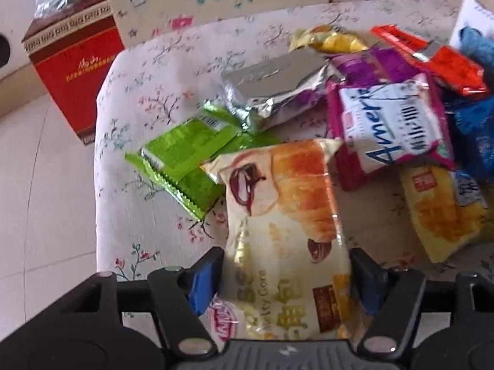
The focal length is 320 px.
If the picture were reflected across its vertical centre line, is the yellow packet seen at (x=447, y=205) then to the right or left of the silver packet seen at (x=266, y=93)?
Left
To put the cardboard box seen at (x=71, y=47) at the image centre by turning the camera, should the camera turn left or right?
Left
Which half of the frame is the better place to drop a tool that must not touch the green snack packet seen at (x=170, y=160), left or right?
Right
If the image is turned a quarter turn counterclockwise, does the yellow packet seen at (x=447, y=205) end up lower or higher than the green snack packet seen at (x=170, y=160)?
Higher
